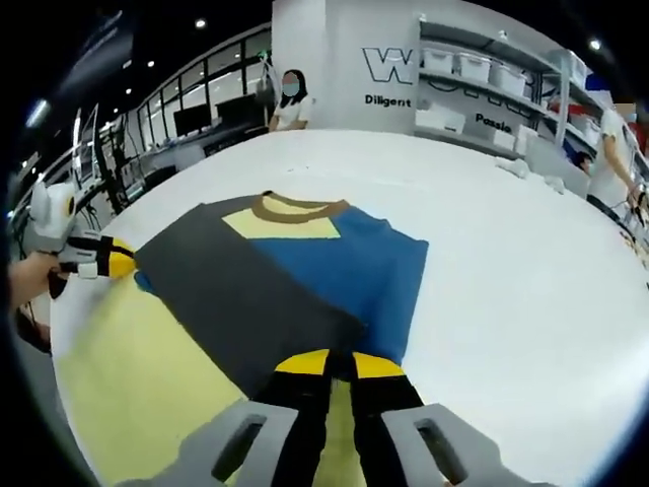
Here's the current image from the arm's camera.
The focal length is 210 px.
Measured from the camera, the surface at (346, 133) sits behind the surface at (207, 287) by 0.61 m.
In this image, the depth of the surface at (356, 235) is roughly 0.22 m.
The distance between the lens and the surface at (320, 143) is 0.61 m.
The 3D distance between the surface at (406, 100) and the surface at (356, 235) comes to 2.46 m.
